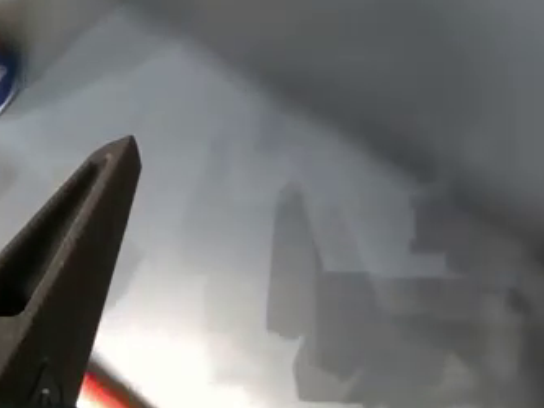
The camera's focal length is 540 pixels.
### Figure out whether the spot at pixel (147, 49) or the spot at pixel (468, 168) is nearer the camera. Answer in a sentence.
I'd say the spot at pixel (468, 168).

### Figure out whether the spot at pixel (521, 327) or the spot at pixel (396, 4) is nearer the camera. Answer in a sentence.
I'd say the spot at pixel (521, 327).

### Figure out whether the spot at pixel (275, 39) or the spot at pixel (329, 266) is nearer the camera. Answer in a sentence.
I'd say the spot at pixel (329, 266).

### I want to know how far the spot at pixel (270, 217) is from the spot at pixel (468, 168). Report lengths in cm. A rough figure will do. Answer in a sentence.
The distance is about 10 centimetres.

### Depth estimate for the spot at pixel (270, 217), please. Report lengths in cm. A rough figure will do. Tell me briefly.
25 centimetres or so.

